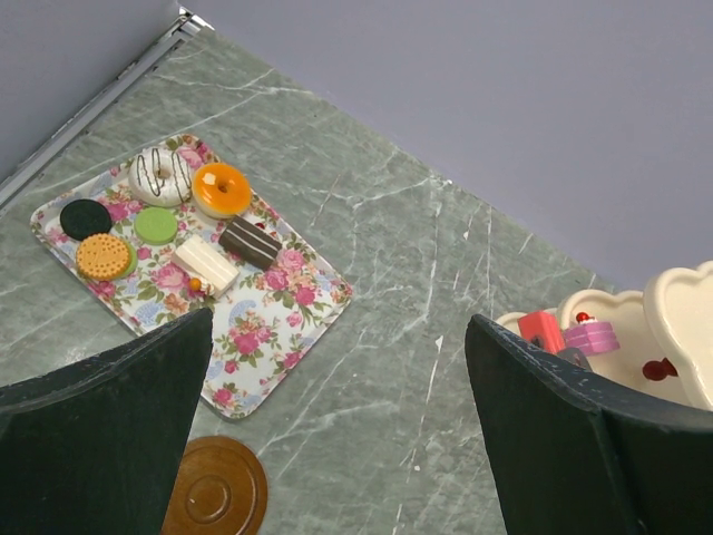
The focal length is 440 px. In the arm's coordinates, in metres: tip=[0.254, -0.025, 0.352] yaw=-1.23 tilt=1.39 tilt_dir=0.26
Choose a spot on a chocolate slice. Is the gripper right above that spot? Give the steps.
Chocolate slice: pixel (241, 239)
Going straight down, the gripper lands at: (195, 434)
Error right in the picture ≈ 0.008 m
Error up in the picture ≈ 0.207 m
Picture right, in the arm's axes = (cos(yaw), sin(yaw)) = (cos(-1.23), sin(-1.23)) = (0.334, -0.942)
Picture up, in the arm's axes = (-sin(yaw), cos(yaw)) = (0.942, 0.334)
Move = error right × picture right + error up × picture up = 0.008 × (0.334, -0.942) + 0.207 × (0.942, 0.334) = (0.198, 0.062) m
New position = tip + move = (0.254, -0.025) + (0.198, 0.062) = (0.452, 0.037) m
Length of the move = √(0.198² + 0.062²) = 0.207 m
Lined up (within 0.02 m)? 0.207 ≥ 0.02, so no
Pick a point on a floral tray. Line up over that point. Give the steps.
Floral tray: pixel (273, 314)
Going straight down, the gripper lands at: (195, 434)
Error right in the picture ≈ 0.062 m
Error up in the picture ≈ 0.135 m
Picture right, in the arm's axes = (cos(yaw), sin(yaw)) = (cos(-1.23), sin(-1.23)) = (0.334, -0.942)
Picture up, in the arm's axes = (-sin(yaw), cos(yaw)) = (0.942, 0.334)
Move = error right × picture right + error up × picture up = 0.062 × (0.334, -0.942) + 0.135 × (0.942, 0.334) = (0.148, -0.013) m
New position = tip + move = (0.254, -0.025) + (0.148, -0.013) = (0.402, -0.038) m
Length of the move = √(0.148² + (-0.013)²) = 0.149 m
Lined up already (within 0.02 m)? 0.149 ≥ 0.02, so no
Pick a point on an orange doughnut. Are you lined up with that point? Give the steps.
Orange doughnut: pixel (221, 188)
Going straight down, the gripper lands at: (195, 434)
Error right in the picture ≈ -0.023 m (as if seen from straight overhead; perspective puts the point's pixel right of the landing spot)
Error up in the picture ≈ 0.269 m
Picture right, in the arm's axes = (cos(yaw), sin(yaw)) = (cos(-1.23), sin(-1.23)) = (0.334, -0.942)
Picture up, in the arm's axes = (-sin(yaw), cos(yaw)) = (0.942, 0.334)
Move = error right × picture right + error up × picture up = -0.023 × (0.334, -0.942) + 0.269 × (0.942, 0.334) = (0.246, 0.112) m
New position = tip + move = (0.254, -0.025) + (0.246, 0.112) = (0.500, 0.087) m
Length of the move = √(0.246² + 0.112²) = 0.270 m
Lined up (within 0.02 m)? 0.270 ≥ 0.02, so no
